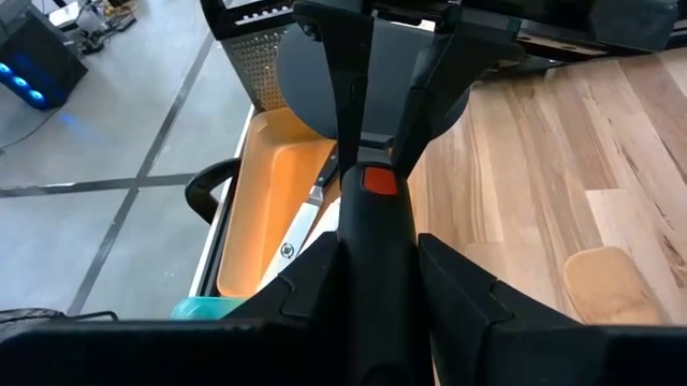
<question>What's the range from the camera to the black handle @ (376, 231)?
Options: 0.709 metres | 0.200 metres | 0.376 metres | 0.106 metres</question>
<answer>0.106 metres</answer>
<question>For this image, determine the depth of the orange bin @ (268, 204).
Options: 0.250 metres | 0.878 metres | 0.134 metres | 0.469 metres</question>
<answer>0.469 metres</answer>
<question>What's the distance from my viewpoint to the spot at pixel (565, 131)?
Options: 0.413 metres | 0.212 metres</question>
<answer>0.413 metres</answer>
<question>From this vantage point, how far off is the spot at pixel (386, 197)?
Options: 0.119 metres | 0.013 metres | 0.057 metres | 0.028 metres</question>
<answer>0.119 metres</answer>
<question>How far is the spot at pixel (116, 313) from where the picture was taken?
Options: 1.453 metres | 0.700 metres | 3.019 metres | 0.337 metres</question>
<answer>1.453 metres</answer>
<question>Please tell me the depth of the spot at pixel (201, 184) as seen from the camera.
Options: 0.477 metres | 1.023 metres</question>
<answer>0.477 metres</answer>
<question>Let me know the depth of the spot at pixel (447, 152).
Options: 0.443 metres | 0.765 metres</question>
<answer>0.443 metres</answer>
